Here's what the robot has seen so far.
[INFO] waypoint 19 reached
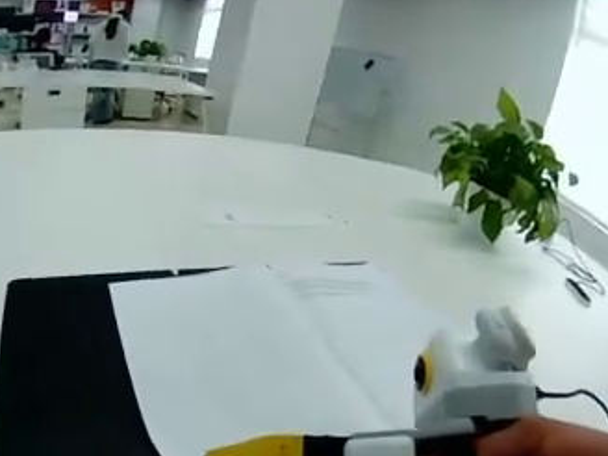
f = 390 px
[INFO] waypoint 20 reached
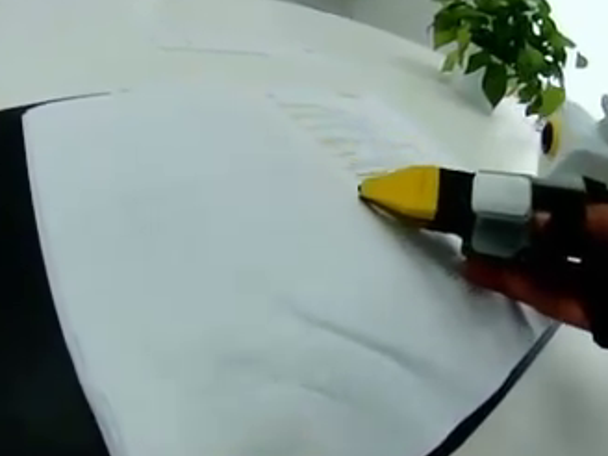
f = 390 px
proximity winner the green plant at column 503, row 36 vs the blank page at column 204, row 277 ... The blank page.
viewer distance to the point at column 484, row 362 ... 182 millimetres.
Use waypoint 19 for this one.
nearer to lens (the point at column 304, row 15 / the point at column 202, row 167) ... The point at column 202, row 167.
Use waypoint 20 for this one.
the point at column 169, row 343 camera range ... 134 millimetres.
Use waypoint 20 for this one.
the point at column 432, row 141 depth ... 434 millimetres.
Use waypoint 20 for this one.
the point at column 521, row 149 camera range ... 685 millimetres.
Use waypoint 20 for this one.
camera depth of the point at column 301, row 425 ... 127 millimetres.
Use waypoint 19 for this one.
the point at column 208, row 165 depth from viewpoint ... 824 millimetres.
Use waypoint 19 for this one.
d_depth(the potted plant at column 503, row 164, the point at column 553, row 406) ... 475 millimetres.
